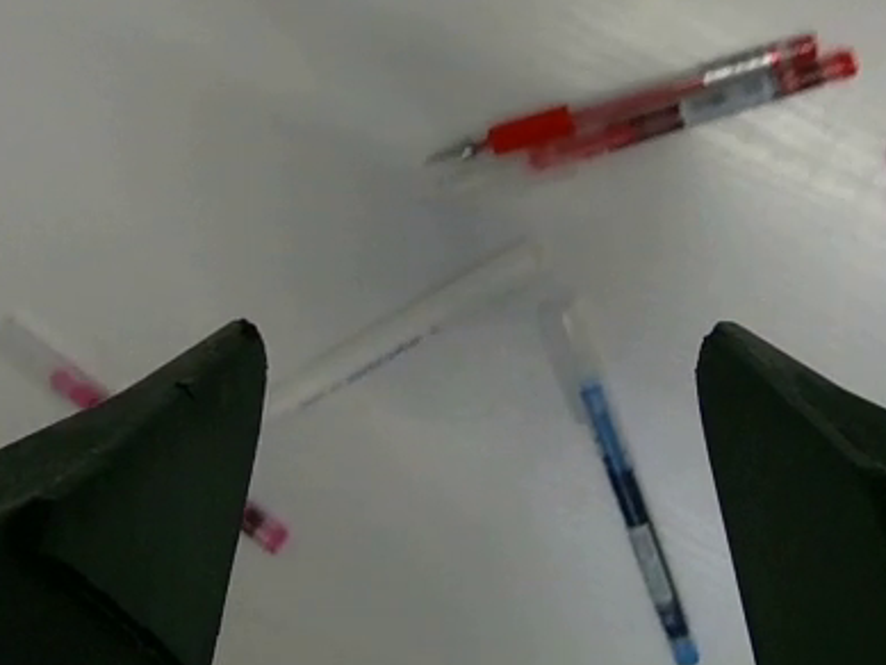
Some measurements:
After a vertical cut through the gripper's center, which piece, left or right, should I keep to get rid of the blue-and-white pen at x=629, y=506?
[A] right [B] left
B

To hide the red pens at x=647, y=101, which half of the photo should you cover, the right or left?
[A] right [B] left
A

